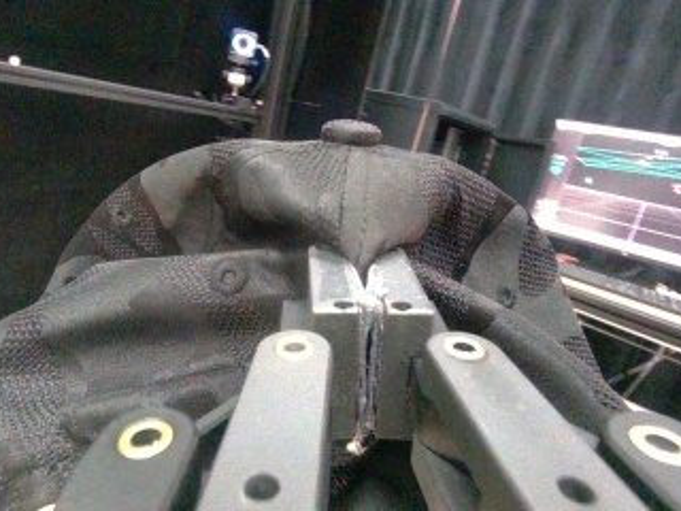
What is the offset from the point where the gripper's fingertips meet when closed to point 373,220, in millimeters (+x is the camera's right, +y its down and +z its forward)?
(8, -16, 10)

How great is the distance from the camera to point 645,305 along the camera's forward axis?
3.693 feet

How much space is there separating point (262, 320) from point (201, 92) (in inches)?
57.12

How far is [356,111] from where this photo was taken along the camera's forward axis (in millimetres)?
1407

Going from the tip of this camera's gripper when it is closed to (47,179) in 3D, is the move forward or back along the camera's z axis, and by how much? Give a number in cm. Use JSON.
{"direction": "forward", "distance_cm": 105.6}

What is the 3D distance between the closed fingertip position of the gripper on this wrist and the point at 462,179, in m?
0.06

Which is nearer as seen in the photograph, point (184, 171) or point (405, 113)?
point (184, 171)

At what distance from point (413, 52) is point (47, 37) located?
1637 mm

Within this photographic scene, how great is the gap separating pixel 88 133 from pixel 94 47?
0.22 meters

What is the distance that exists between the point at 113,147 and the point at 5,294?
50.3cm

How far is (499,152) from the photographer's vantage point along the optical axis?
1998 millimetres

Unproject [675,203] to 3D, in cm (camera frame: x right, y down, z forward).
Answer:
(92.1, -14.4, 134.1)

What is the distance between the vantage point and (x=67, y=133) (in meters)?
1.15

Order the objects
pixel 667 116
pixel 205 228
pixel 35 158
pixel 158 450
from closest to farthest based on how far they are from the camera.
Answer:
1. pixel 158 450
2. pixel 205 228
3. pixel 35 158
4. pixel 667 116

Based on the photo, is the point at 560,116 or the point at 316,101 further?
the point at 560,116

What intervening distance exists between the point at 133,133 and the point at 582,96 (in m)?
1.66

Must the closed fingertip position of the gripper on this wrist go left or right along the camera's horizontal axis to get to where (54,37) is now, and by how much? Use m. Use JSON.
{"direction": "left", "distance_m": 0.674}

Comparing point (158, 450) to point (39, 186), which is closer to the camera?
point (158, 450)

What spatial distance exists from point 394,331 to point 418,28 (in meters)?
2.40

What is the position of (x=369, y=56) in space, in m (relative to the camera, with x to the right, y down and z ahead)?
(0.082, -0.586, 1.367)

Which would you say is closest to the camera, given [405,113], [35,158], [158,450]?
[158,450]

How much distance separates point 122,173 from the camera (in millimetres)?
1319

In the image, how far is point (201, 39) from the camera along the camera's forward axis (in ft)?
4.36

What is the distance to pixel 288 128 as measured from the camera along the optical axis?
1.57 meters

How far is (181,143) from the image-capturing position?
1.42 meters

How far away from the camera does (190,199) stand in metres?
0.15

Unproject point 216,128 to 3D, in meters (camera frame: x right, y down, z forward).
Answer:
(-0.409, -0.415, 1.486)
